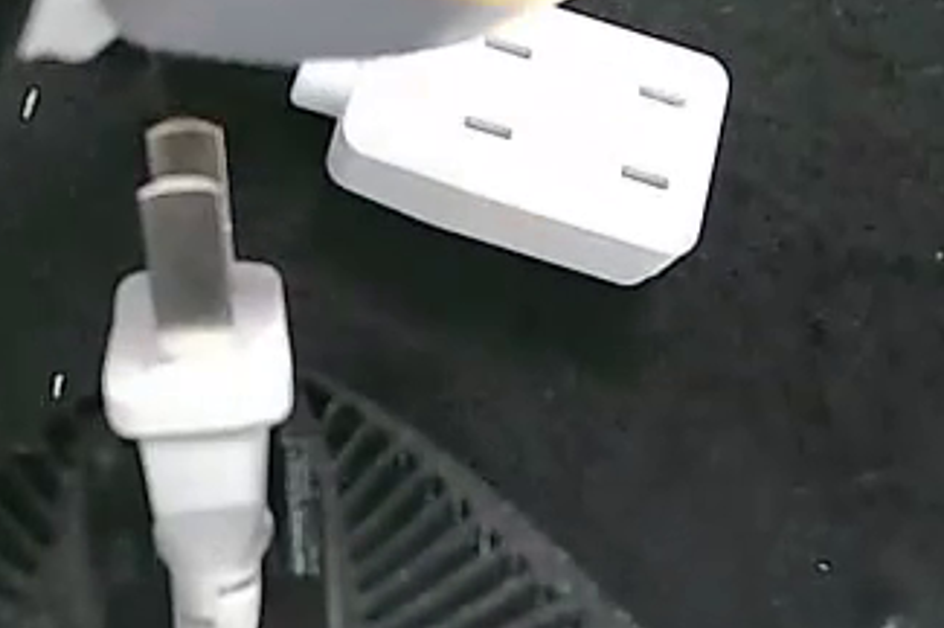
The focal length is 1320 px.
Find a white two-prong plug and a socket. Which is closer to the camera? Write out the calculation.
White two-prong plug: pixel (190, 359), depth ≈ 11.6 cm
Socket: pixel (524, 141), depth ≈ 16.9 cm
Comparison: 11.6 < 16.9
Answer: white two-prong plug
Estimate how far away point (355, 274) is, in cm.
18.1
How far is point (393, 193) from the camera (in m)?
0.173
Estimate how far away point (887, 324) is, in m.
0.191
